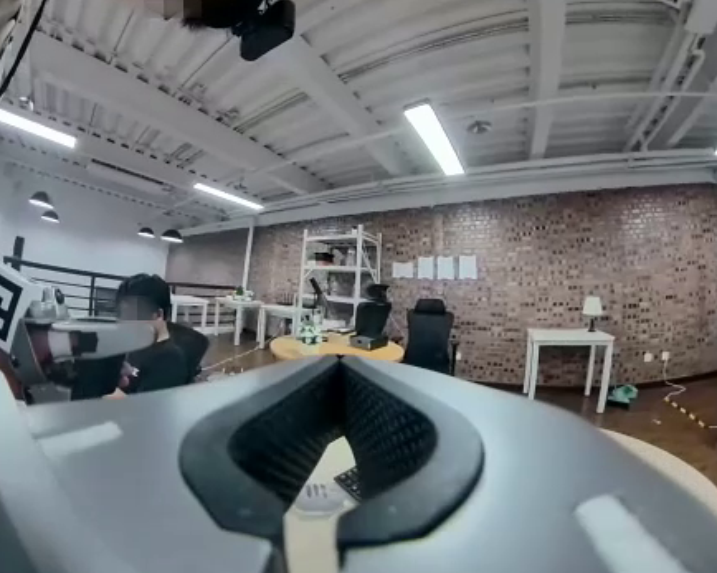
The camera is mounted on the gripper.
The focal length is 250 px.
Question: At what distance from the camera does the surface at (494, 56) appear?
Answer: Approximately 1.30 meters

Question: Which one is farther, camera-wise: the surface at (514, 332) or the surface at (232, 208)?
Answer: The surface at (232, 208)

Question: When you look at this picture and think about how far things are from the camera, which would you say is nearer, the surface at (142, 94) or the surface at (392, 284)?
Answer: The surface at (142, 94)

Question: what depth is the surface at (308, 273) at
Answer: Approximately 4.16 meters

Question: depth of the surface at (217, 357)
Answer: Approximately 3.31 meters

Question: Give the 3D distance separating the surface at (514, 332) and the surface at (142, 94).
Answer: Approximately 4.79 meters

